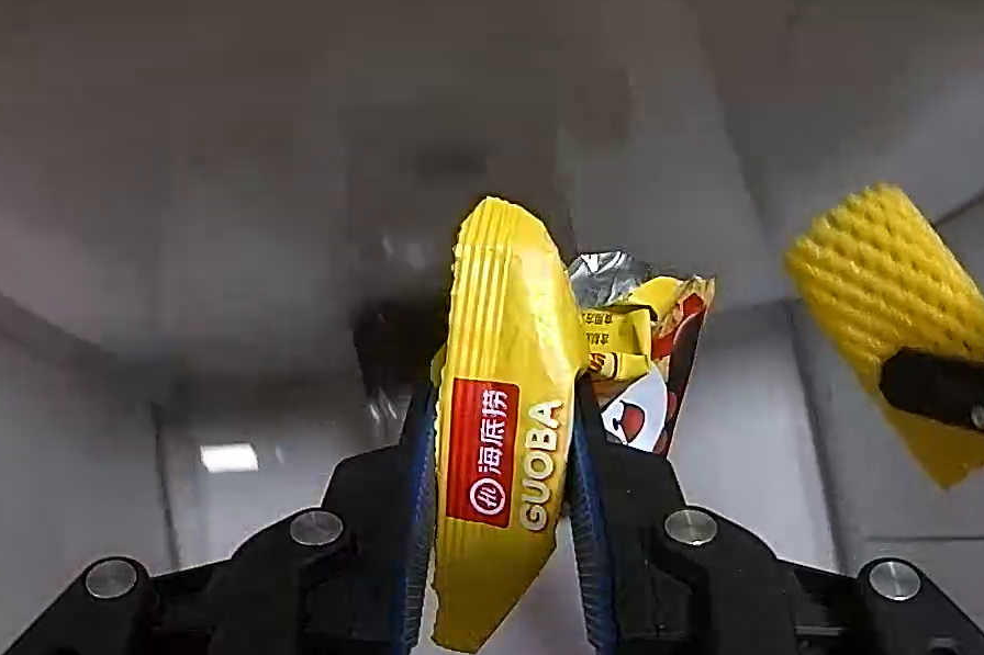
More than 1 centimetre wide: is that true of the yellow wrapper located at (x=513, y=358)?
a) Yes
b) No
a
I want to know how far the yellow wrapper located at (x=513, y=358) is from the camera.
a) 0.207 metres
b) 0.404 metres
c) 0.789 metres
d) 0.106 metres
d
